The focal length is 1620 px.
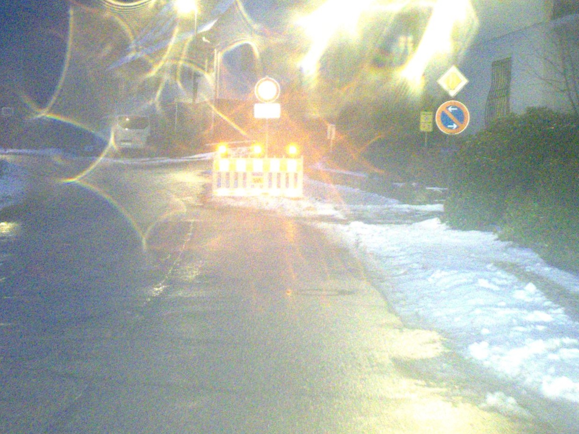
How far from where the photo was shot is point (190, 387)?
1071 cm

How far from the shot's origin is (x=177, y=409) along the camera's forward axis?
9861 mm

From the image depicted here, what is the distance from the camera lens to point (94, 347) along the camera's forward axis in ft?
41.8

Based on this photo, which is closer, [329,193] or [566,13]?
[566,13]

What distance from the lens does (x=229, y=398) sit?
10169 mm

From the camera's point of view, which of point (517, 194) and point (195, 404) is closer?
point (195, 404)

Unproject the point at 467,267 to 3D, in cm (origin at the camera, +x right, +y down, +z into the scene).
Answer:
(217, 61, 1977)

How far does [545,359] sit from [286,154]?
88.7 ft

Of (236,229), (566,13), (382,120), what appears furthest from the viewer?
(382,120)

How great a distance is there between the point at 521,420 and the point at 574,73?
61.6 feet

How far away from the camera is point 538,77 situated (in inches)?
1340

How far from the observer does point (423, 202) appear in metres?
34.4

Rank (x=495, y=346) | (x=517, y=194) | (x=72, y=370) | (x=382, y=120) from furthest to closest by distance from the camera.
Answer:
1. (x=382, y=120)
2. (x=517, y=194)
3. (x=495, y=346)
4. (x=72, y=370)

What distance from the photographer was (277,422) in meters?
9.18

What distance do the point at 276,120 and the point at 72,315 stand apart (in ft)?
77.2

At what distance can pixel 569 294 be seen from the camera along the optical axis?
644 inches

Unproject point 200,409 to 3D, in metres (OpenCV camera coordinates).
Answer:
(-0.54, 1.16, 9.87)

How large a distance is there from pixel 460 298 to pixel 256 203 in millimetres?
21968

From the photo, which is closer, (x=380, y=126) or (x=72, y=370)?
(x=72, y=370)

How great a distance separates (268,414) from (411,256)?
1242 cm

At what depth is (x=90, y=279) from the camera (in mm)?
19204

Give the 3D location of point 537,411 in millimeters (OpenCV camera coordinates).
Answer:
(1477, 1150, 9671)

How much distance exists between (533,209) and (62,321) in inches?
353
